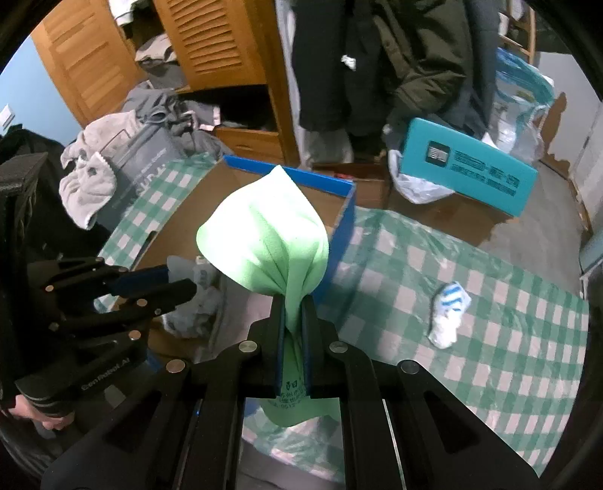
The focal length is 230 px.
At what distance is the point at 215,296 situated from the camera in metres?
0.321

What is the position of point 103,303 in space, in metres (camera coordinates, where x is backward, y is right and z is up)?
(-0.368, -0.406, -0.129)

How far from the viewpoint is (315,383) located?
6.5cm

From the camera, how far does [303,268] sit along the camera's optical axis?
0.386 feet

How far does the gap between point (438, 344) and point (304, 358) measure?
261 mm

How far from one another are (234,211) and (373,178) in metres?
0.664

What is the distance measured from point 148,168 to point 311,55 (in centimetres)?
52.2

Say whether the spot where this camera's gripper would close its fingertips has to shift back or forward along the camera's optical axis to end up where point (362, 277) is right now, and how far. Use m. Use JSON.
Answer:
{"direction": "forward", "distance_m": 0.182}

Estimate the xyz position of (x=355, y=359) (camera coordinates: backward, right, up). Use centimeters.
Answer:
(-7.1, 2.2, -4.0)

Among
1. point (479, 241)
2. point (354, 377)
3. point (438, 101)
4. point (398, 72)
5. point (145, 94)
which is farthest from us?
point (145, 94)

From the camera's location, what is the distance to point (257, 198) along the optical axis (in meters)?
0.129

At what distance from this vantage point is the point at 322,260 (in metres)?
0.121

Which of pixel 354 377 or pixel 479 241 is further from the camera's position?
pixel 479 241

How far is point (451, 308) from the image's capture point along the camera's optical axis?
23.9 cm

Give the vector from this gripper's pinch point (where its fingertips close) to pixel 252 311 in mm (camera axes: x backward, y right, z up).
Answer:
(-185, -57, -59)

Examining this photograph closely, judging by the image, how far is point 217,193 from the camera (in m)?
0.372

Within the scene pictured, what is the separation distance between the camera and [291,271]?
0.384 feet

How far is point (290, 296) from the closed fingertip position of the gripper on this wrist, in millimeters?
19

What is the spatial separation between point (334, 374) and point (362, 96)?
56.9 cm

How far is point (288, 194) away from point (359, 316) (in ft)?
0.729

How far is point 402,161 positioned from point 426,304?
1.056ft

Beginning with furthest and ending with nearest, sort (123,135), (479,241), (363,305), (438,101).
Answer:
1. (479,241)
2. (123,135)
3. (438,101)
4. (363,305)

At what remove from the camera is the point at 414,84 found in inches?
13.36

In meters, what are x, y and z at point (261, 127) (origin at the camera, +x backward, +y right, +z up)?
(-0.978, -0.142, 0.538)

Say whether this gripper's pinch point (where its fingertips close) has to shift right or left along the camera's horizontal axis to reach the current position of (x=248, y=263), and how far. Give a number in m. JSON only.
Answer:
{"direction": "left", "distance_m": 0.025}

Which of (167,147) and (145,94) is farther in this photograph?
(145,94)

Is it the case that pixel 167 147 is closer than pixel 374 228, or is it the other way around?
pixel 374 228
